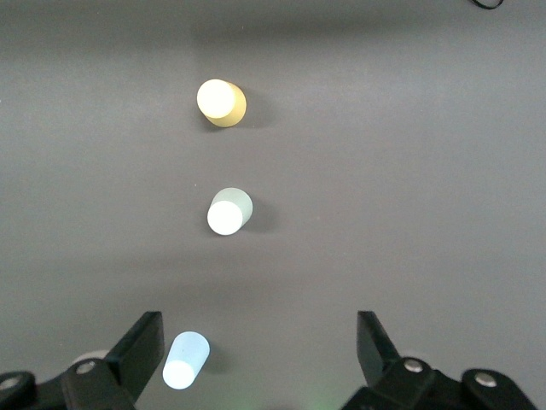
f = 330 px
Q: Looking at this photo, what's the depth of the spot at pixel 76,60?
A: Relative to the camera, the spot at pixel 76,60 sits at a depth of 22.2 inches.
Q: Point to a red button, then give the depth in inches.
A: I don't see the red button anywhere in the frame.
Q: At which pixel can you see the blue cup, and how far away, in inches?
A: 185,360, 23.0 inches
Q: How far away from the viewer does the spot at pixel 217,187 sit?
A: The distance between the lens and the spot at pixel 217,187 is 23.7 inches.
